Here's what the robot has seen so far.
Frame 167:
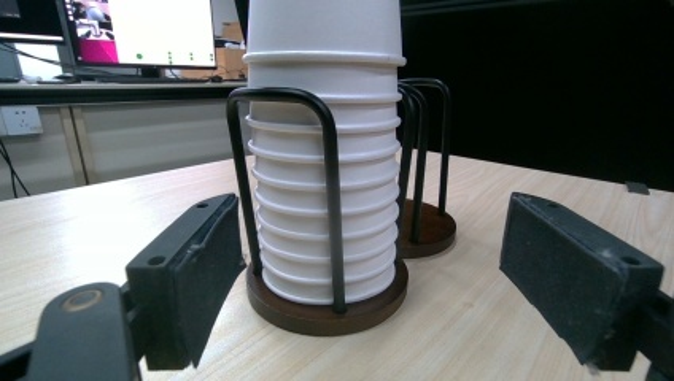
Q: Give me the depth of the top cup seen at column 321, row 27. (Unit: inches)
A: Around 5.9 inches.
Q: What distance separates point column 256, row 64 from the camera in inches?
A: Around 6.5 inches.
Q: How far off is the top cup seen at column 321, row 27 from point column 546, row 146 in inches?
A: Around 28.0 inches.
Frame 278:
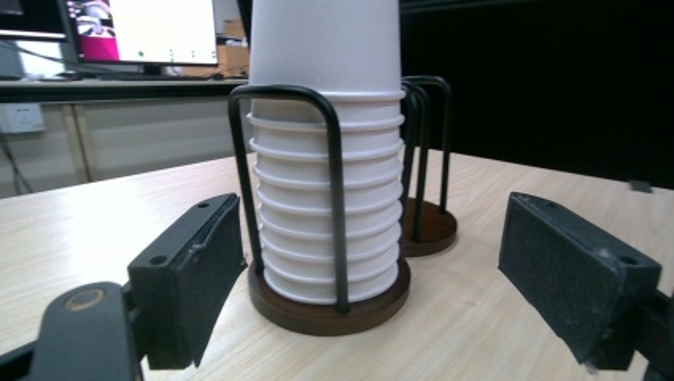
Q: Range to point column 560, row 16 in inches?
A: Around 25.6 inches.
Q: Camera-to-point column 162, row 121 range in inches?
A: Around 55.6 inches.
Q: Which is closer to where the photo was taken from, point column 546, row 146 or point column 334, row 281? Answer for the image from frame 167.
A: Point column 334, row 281.
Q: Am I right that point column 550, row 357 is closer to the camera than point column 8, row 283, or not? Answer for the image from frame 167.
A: Yes.
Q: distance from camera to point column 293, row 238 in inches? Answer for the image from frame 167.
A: Around 7.1 inches.
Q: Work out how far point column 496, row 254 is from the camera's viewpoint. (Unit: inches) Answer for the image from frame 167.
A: Around 10.8 inches.
